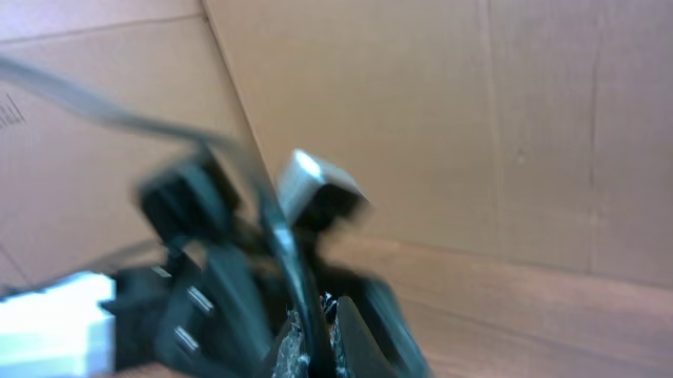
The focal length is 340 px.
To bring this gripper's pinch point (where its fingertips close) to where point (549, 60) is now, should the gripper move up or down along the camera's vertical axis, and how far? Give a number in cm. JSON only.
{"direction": "up", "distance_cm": 21.5}

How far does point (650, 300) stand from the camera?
51.0 cm

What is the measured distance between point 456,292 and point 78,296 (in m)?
0.593

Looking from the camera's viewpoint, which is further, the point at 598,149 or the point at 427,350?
the point at 427,350

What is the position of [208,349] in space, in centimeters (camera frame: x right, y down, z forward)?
(-6.1, 8.0, 16.7)

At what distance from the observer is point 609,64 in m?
0.442

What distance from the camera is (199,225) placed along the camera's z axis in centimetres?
25.3

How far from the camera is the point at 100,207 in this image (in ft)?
2.548

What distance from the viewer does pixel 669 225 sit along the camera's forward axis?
0.489 meters

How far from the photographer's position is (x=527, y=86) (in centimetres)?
51.3

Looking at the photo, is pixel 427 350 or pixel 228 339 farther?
pixel 427 350

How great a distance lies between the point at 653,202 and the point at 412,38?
17.23 inches

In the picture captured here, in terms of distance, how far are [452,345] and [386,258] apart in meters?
0.279

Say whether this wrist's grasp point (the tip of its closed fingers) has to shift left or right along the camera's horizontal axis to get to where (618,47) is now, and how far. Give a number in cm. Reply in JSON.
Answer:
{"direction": "right", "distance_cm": 36.2}

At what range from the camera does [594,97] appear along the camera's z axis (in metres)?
0.468

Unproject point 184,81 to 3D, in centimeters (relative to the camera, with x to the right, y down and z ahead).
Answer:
(-38.2, -27.2, 87.0)

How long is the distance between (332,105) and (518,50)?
0.385 meters

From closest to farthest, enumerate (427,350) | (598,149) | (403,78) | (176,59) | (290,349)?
1. (290,349)
2. (598,149)
3. (427,350)
4. (403,78)
5. (176,59)

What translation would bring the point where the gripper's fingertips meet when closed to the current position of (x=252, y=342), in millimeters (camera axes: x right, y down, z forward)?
(-35, 33, 53)

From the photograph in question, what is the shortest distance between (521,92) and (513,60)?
0.168 feet

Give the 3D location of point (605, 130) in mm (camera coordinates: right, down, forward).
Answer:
(387, -80, 481)

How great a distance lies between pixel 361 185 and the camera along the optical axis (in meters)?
0.834

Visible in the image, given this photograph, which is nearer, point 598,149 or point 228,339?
point 228,339

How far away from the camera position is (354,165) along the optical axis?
816mm

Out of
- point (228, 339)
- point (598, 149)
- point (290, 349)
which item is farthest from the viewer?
point (598, 149)

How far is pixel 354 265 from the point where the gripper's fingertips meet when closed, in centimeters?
74.5

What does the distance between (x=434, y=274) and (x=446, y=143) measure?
10.71 inches
